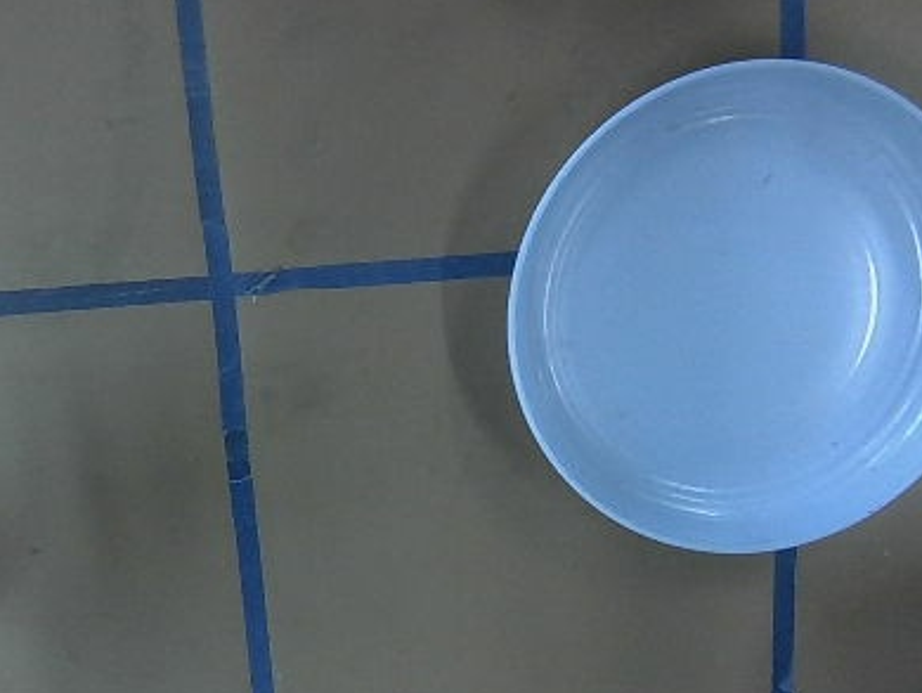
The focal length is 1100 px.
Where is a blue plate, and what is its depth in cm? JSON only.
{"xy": [757, 296], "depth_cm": 46.2}
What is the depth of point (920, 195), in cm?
44.4
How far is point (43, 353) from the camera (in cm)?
46.5
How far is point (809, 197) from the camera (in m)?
0.453
